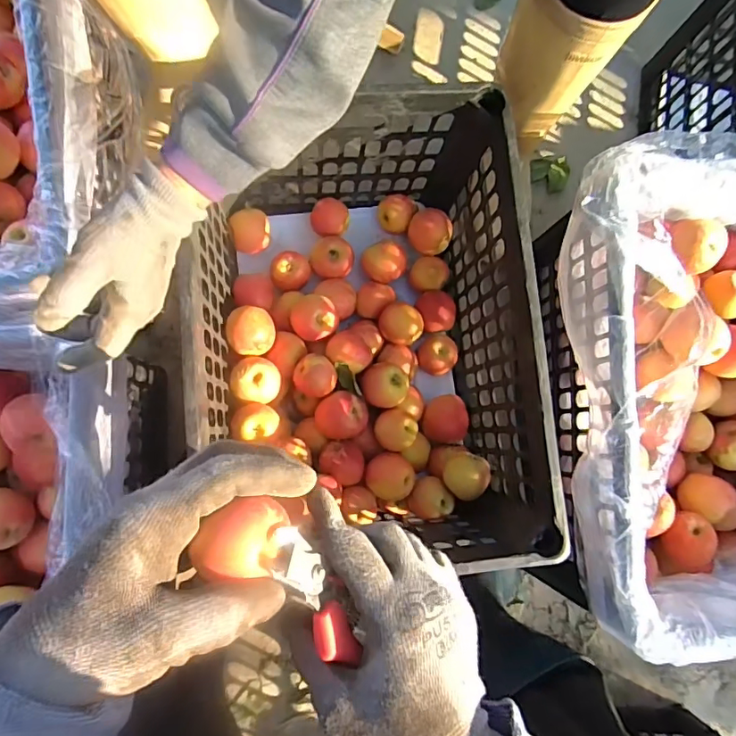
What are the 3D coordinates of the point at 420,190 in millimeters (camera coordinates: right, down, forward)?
(73, -248, 702)

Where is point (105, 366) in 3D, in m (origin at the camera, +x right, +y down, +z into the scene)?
(-0.255, -0.002, 0.489)

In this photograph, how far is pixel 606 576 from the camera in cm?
48.2

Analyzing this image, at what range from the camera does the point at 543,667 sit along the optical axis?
1.482ft

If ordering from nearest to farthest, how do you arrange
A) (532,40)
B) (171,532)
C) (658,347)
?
(171,532), (532,40), (658,347)

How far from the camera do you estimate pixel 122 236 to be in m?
0.33

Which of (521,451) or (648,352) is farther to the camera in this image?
(648,352)

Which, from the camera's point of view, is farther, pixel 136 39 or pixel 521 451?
pixel 136 39

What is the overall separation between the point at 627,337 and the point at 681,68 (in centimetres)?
52.7

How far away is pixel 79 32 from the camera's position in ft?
1.77

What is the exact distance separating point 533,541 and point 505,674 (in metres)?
0.12

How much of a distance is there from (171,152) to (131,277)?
0.09 m

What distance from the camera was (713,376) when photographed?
60.3 cm

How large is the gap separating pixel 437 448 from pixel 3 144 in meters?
0.59

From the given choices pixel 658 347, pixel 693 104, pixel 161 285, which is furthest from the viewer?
pixel 693 104

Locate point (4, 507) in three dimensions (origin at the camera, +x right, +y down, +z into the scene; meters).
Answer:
(-0.387, 0.148, 0.536)

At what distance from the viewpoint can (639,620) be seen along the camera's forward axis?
17.74 inches

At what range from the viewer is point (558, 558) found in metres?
0.45

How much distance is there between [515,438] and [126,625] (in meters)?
0.42

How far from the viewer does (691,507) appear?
61.7cm

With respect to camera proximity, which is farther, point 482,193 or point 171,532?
point 482,193

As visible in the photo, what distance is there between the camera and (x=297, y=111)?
0.33 meters

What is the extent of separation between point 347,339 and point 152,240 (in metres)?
0.32
